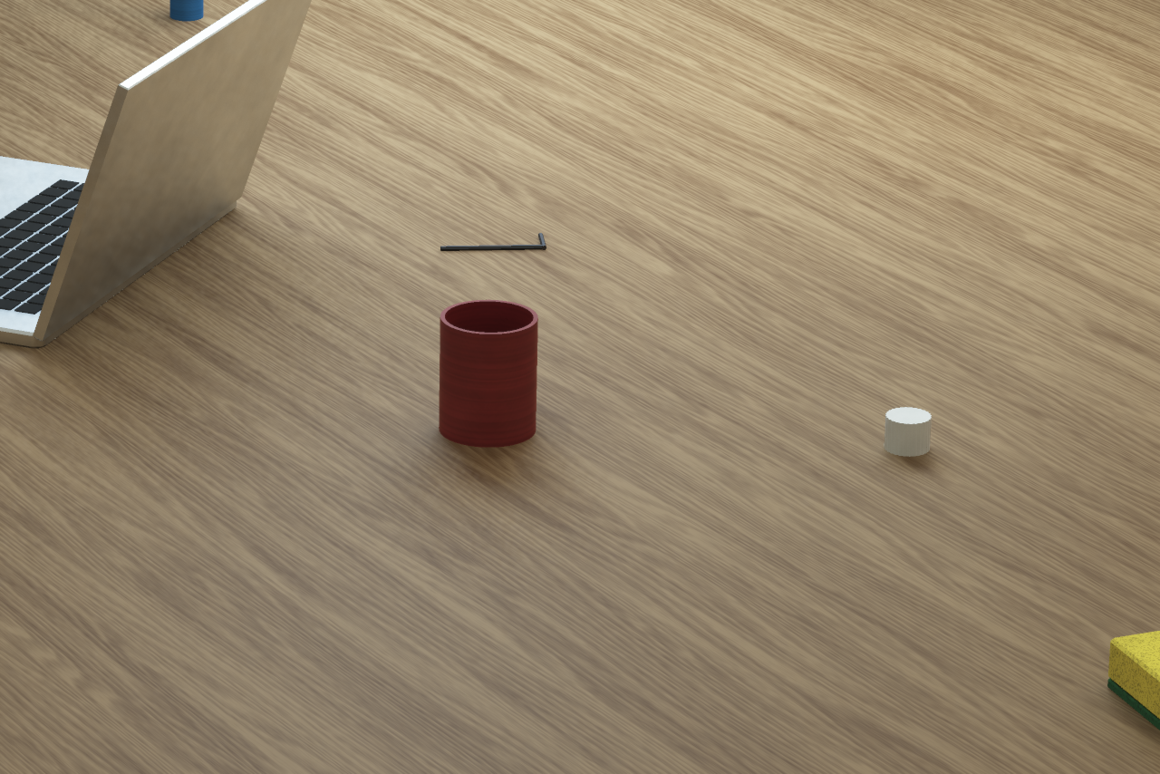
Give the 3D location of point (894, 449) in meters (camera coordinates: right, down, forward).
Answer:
(0.209, 0.041, 3.399)

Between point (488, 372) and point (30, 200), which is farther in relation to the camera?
point (30, 200)

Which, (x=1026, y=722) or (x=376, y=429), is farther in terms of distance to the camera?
(x=376, y=429)

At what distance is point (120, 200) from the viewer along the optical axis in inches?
139.81

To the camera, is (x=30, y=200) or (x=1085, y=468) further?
(x=30, y=200)

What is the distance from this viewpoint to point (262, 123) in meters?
3.787

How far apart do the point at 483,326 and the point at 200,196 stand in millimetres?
379

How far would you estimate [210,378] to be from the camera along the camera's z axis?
3502 mm

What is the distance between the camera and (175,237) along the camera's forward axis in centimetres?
371.9

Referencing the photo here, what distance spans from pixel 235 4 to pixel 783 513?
45.71 inches

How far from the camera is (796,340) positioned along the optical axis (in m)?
3.595

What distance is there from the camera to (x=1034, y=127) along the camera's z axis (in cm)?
404.8

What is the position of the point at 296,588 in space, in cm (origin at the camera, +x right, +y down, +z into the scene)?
(-17.6, 12.5, 317.3)

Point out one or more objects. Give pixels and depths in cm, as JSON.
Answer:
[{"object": "mug", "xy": [488, 373], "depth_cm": 337.7}, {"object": "laptop", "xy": [142, 173], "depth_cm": 357.0}]

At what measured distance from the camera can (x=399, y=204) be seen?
384.4cm

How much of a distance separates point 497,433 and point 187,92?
371 millimetres

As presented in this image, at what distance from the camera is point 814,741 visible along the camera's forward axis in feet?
9.784

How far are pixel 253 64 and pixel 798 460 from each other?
0.564m
